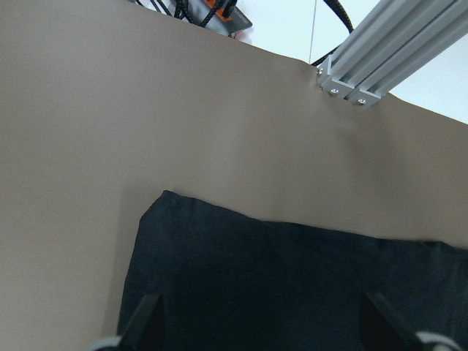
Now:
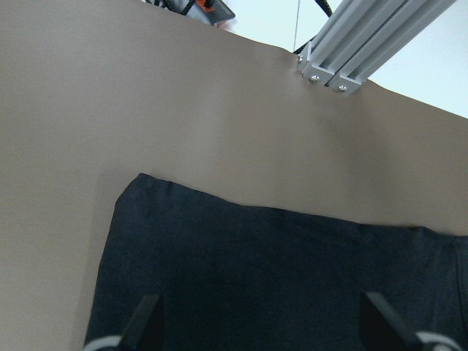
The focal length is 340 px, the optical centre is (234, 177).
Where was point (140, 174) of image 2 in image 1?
[165, 191]
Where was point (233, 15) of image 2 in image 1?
[250, 24]
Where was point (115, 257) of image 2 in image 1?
[140, 274]
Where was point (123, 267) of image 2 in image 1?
[148, 284]
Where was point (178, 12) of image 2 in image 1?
[197, 23]
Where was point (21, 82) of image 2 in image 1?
[46, 97]
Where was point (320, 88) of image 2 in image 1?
[339, 101]
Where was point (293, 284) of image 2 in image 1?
[313, 300]
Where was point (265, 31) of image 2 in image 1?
[282, 39]
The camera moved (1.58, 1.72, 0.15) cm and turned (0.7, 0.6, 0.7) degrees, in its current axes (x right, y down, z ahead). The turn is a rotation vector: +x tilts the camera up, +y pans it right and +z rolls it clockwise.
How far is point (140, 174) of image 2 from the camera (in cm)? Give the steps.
In image 1: (165, 191)
Lens distortion: small
With the camera's turn undone = (165, 191) rotated by (-0.7, -0.6, -0.7) degrees = (161, 196)
Shift in y = 196 - 174 = 22 px
Pixels from centre = 196 - 177 = 19 px
Depth = (focal length * move down - pixels from centre * move ahead) / shift = (340 * 1.72 - 19 * 0.15) / 22 = (584.8 - 2.85) / 22 = 581.95 / 22 = 26.5 cm
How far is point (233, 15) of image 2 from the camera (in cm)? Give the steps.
In image 1: (250, 24)
Lens distortion: small
With the camera's turn undone = (250, 24) rotated by (-0.7, -0.6, -0.7) degrees = (245, 29)
Shift in y = 29 - 15 = 14 px
Pixels from centre = 29 - 177 = -148 px
Depth = (focal length * move down - pixels from centre * move ahead) / shift = (340 * 1.72 - (-148) * 0.15) / 14 = (584.8 - (-22.2)) / 14 = 607 / 14 = 43.4 cm
